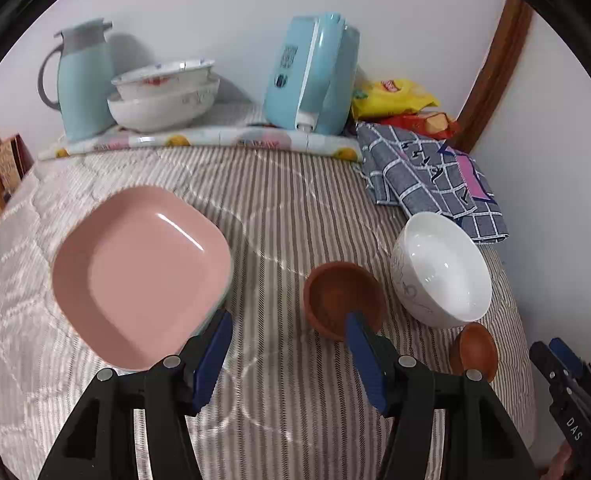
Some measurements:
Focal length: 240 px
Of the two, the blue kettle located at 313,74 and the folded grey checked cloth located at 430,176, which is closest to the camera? It looks like the blue kettle is nearer.
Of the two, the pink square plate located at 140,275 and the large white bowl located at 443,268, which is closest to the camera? It looks like the pink square plate is nearer.
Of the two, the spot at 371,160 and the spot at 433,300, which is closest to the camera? It looks like the spot at 433,300 is nearer.
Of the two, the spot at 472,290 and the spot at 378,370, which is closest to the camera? It looks like the spot at 378,370 is nearer.
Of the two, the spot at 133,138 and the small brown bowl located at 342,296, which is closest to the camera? It looks like the small brown bowl located at 342,296 is nearer.
